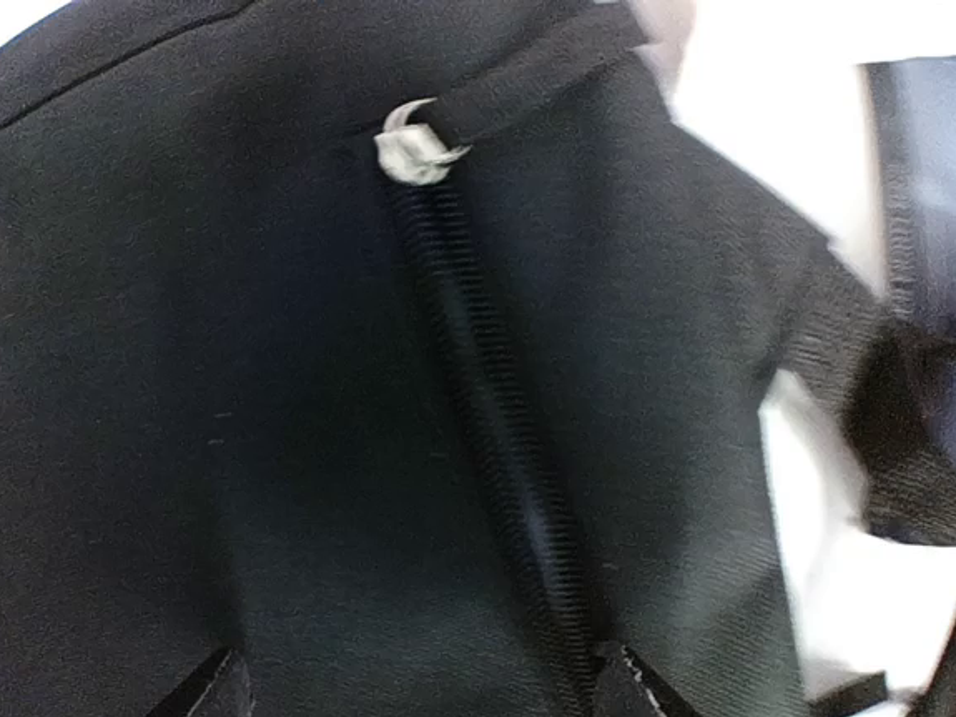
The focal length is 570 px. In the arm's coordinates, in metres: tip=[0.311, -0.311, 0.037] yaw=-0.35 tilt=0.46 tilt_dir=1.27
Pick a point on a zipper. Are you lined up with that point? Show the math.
Zipper: at (484, 433)
Spot straight below the gripper: (433, 650)
Error right in the image ≈ 0.010 m
Error up in the image ≈ 0.044 m
Image right, in the arm's axes = (cos(yaw), sin(yaw)) = (cos(-0.35), sin(-0.35)) = (0.939, -0.343)
Image up, in the arm's axes = (-sin(yaw), cos(yaw)) = (0.343, 0.939)
Move = error right × image right + error up × image up = 0.010 × (0.939, -0.343) + 0.044 × (0.343, 0.939) = (0.024, 0.038) m
Target = tip + move = (0.311, -0.311) + (0.024, 0.038) = (0.335, -0.273) m
Length of the move = √(0.024² + 0.038²) = 0.045 m
Lined up (within 0.02 m)? 0.045 ≥ 0.02, so no
